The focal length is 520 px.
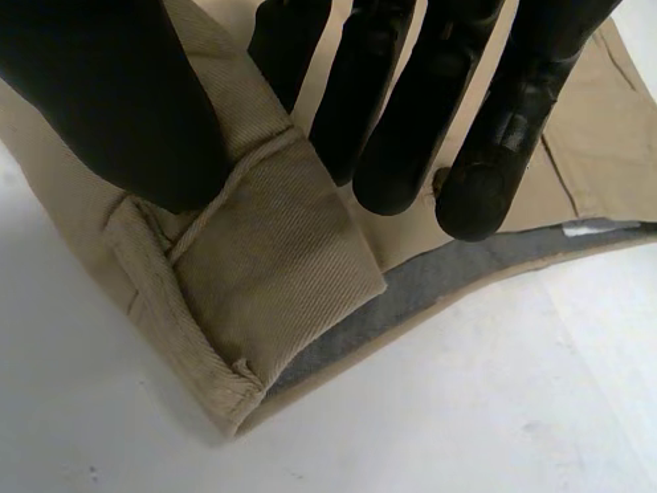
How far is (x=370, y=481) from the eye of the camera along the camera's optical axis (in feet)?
0.503

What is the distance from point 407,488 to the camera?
159 millimetres

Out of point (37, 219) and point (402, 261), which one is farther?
point (402, 261)

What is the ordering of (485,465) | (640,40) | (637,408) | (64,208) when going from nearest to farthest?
(64,208) < (485,465) < (637,408) < (640,40)

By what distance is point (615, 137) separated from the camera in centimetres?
30.3

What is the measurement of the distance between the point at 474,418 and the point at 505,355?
0.030 meters

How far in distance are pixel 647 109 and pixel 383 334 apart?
0.278 metres

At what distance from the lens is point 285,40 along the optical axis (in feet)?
0.468

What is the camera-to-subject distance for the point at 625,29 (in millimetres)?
404

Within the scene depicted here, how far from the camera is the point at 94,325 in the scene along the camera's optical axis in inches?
5.07

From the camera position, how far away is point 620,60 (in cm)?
35.5

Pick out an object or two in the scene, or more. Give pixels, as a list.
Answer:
- waistband (274,257)

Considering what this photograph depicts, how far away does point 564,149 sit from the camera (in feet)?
0.884

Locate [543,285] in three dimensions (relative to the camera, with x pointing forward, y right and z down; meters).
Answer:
(0.228, 0.092, 0.017)

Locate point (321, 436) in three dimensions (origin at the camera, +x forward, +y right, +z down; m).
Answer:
(0.150, -0.002, 0.054)

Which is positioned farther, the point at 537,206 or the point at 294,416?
the point at 537,206

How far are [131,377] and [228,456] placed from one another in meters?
0.032

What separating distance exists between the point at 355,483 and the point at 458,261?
0.090 m
